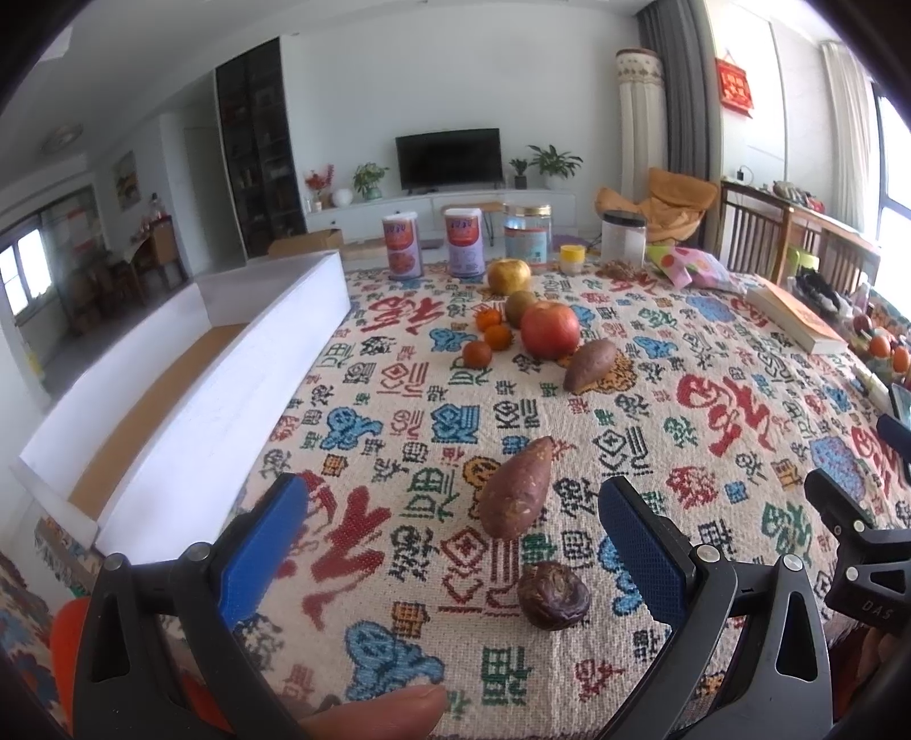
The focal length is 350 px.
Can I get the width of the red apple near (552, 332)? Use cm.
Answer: Around 6.5 centimetres across.
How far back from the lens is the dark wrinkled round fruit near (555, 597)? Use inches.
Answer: Roughly 6.2 inches from the viewpoint.
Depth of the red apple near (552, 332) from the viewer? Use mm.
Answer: The depth is 353 millimetres.
